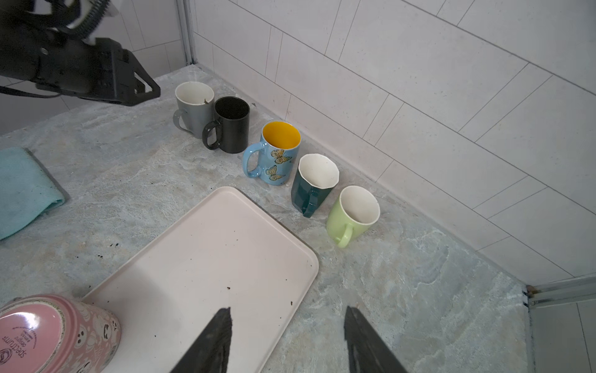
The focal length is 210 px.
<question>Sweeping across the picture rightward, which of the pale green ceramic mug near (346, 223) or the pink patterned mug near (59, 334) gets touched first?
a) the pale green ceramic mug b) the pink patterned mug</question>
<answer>b)</answer>
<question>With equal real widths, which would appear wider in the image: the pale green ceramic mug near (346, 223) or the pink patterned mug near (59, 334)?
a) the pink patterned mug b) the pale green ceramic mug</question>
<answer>a)</answer>
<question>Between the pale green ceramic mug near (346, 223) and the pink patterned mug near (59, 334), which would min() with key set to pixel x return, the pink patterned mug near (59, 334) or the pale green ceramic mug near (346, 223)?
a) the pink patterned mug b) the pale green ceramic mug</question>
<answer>a)</answer>
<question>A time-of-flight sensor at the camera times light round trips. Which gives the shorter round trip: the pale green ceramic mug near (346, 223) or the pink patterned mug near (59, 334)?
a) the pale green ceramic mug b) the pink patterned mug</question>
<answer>b)</answer>
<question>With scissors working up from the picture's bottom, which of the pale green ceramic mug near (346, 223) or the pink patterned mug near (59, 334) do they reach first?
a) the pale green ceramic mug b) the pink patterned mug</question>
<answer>b)</answer>
